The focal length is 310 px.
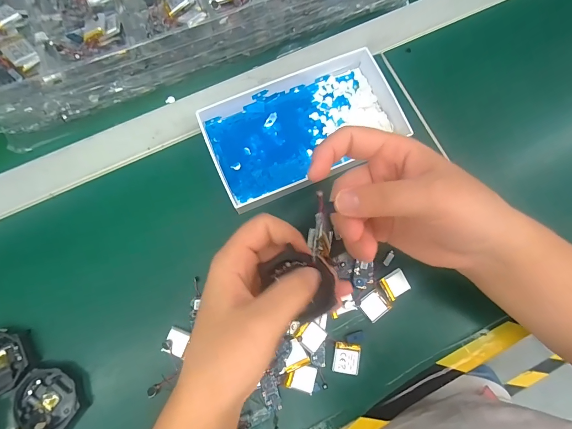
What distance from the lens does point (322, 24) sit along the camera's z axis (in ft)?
1.06

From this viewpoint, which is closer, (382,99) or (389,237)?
(389,237)

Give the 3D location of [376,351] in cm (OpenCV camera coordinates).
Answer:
(7.7, 11.6, 26.3)

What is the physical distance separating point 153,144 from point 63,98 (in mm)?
85

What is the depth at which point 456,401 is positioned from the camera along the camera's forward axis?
0.28 meters

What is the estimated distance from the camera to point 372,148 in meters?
0.20

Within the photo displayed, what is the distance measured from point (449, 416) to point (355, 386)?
85mm

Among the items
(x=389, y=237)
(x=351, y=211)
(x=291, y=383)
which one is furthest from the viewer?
(x=291, y=383)

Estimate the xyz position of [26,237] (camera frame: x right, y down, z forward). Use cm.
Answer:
(-23.3, 2.1, 28.2)

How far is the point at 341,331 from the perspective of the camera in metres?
0.27

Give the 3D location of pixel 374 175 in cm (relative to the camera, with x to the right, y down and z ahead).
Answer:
(5.9, -2.6, 20.6)

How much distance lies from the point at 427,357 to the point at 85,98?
38.7cm

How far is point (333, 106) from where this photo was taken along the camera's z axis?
1.002 feet

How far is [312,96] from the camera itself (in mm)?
310

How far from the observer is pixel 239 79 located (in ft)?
1.03

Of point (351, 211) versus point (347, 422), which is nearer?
point (351, 211)

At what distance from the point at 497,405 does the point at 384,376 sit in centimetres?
10.2

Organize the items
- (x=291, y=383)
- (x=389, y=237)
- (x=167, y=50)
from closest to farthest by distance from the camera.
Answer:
(x=389, y=237)
(x=291, y=383)
(x=167, y=50)

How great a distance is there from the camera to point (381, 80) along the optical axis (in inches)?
11.53

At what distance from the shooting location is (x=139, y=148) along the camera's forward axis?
29.8 centimetres

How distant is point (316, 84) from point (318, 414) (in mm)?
299

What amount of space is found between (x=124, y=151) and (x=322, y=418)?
29.5cm

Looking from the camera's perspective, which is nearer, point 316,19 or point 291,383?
point 291,383
